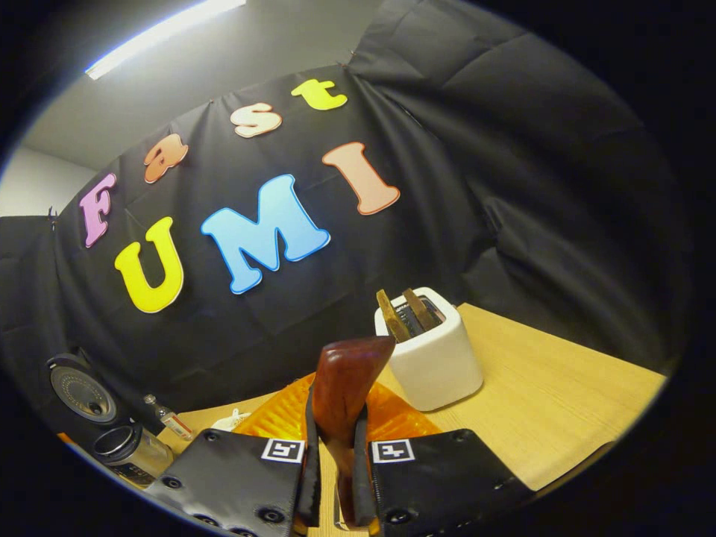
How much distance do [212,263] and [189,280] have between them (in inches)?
3.90

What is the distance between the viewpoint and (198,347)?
1.924 feet

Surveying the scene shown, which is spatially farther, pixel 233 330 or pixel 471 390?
pixel 233 330

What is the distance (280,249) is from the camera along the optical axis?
650 mm

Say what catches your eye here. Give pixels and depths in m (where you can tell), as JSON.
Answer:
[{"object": "matt pale wood-grain table", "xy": [553, 403]}, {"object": "smooth white ceramic-looking chopstick holder", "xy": [432, 361], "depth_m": 0.268}, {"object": "glossy reddish-brown wooden spoon", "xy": [344, 380], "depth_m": 0.075}]

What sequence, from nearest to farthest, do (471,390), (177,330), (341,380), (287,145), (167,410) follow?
(341,380) → (471,390) → (167,410) → (177,330) → (287,145)

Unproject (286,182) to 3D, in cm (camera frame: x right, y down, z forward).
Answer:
(-21.6, -30.2, 66.6)

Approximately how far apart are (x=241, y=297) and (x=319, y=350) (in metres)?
0.288

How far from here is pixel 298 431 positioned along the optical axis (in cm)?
7.0

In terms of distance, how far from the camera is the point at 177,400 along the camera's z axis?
0.555m

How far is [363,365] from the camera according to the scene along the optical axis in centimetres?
7.6

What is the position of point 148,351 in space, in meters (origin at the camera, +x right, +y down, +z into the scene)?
(-0.718, 0.326, 0.533)

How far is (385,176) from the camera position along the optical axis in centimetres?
71.6

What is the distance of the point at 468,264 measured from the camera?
712 millimetres

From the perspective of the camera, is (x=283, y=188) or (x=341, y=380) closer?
(x=341, y=380)

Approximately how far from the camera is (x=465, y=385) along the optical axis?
28.2 cm

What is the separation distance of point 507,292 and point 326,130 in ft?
2.858

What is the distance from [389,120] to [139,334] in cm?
123.1
